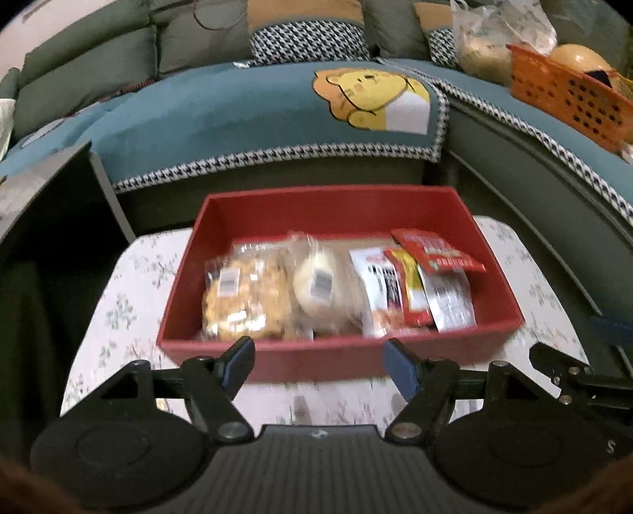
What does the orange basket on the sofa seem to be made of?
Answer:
Plastic
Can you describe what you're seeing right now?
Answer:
I see a red box of packaged foods on a small table with a floral cover, in front of a corner sofa with blue covers and cushions, with my black gripper in the foreground.
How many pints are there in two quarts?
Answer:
Four pints
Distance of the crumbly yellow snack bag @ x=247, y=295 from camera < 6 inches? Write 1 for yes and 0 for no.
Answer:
0
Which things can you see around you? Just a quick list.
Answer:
Red box, packaged foods, table, sofa, cushions, orange basket, black gripper
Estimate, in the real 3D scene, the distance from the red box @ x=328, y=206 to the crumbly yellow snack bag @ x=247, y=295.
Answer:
My estimate is 5.7 inches.
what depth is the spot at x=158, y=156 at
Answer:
About 17.4 inches.
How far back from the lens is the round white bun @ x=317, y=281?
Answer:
About 8.1 inches.
